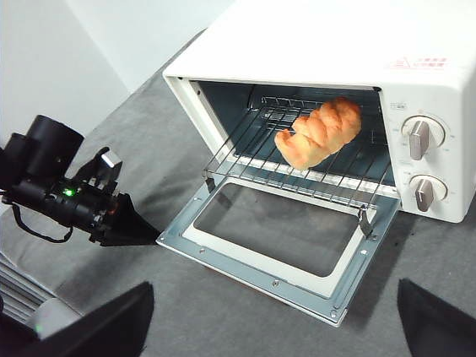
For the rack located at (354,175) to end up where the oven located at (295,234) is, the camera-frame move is 77 mm left, 79 mm down and 3 mm forward.
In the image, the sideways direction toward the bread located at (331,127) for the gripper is right.
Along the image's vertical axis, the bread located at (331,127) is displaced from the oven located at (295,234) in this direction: up.
